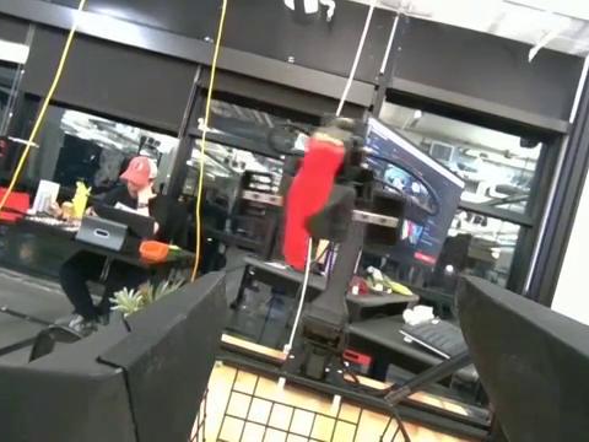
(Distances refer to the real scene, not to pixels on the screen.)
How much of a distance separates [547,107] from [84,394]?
3.748m

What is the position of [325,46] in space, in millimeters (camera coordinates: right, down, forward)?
(258, -1433, 3256)

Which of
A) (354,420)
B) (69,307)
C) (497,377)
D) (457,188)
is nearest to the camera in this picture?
(497,377)

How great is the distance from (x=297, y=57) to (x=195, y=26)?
2.952 ft

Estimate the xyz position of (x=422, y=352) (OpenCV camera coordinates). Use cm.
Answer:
(33.9, 34.8, 103.1)

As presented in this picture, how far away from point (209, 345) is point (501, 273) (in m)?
3.546

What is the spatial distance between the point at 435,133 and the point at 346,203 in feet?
10.288

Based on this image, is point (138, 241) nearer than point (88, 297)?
Yes

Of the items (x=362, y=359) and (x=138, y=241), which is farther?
(x=138, y=241)

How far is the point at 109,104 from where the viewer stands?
11.121 feet

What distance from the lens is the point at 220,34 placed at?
3.332m

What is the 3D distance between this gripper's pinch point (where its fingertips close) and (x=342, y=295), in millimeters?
695

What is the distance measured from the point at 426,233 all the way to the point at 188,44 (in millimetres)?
2791

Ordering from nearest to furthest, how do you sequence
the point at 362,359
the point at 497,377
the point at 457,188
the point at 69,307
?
the point at 497,377 → the point at 362,359 → the point at 457,188 → the point at 69,307

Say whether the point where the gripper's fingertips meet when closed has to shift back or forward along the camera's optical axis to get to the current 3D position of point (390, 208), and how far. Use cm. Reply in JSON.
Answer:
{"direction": "forward", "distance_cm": 32.7}

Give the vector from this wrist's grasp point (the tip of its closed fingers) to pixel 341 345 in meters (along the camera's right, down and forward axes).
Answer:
(0.079, 0.224, 0.665)

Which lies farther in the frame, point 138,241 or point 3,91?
point 3,91

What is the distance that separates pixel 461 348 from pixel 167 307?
1174mm

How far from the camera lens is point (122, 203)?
2.691 metres

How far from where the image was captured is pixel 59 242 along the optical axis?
2.334 meters

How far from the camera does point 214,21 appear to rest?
3341mm

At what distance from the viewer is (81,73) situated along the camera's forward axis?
3411 millimetres

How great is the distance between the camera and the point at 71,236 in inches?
90.98

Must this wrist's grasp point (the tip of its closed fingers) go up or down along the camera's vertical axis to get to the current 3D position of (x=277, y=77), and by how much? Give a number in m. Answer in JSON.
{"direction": "up", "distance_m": 1.193}

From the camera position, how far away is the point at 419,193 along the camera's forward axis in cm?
132.6

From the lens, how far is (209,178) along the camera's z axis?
11.321ft

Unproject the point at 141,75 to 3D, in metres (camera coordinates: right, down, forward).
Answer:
(-1.280, -1.220, 3.375)
